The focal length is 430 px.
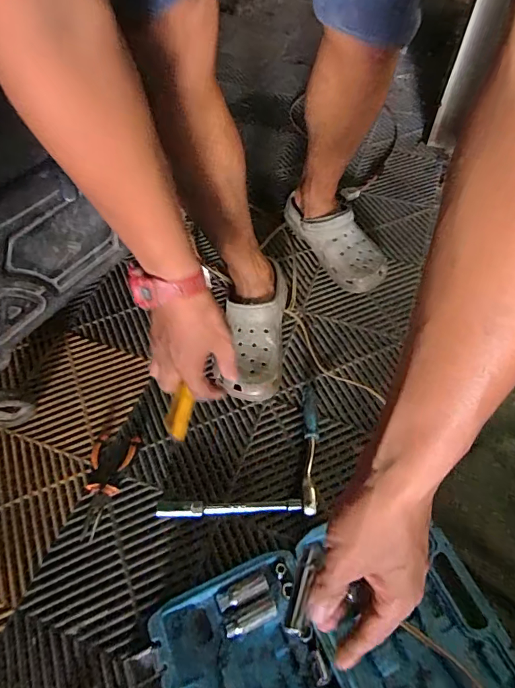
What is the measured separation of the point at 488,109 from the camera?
0.648 feet

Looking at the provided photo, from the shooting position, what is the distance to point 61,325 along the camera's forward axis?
0.81 meters

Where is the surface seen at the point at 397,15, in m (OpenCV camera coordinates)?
(0.154, -0.360, 0.475)

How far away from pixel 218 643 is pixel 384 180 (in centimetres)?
98.0

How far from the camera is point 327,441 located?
67.8cm

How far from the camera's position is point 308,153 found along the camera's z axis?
0.76 meters

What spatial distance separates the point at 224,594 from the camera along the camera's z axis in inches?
21.21

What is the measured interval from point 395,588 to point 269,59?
182.3 cm

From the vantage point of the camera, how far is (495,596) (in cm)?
54.9

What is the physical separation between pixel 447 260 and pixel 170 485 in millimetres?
540

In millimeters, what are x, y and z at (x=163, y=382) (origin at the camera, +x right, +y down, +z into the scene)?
(-112, 46, 518)

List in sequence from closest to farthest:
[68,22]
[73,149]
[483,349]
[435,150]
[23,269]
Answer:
[483,349]
[68,22]
[73,149]
[23,269]
[435,150]

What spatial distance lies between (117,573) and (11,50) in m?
0.57

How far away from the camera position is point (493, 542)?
60.2 cm

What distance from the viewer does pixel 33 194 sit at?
1.860ft

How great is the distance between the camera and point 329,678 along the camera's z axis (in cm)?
48.8

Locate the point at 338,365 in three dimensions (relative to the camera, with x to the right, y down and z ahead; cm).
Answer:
(14.2, 3.8, 76.0)

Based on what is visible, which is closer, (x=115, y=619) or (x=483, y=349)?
(x=483, y=349)

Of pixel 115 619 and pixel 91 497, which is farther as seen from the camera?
pixel 91 497

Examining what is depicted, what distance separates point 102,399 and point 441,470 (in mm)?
597

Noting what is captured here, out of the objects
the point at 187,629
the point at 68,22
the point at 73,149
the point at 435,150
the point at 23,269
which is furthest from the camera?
the point at 435,150

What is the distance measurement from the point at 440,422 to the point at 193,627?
444mm

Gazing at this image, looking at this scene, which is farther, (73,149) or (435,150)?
(435,150)
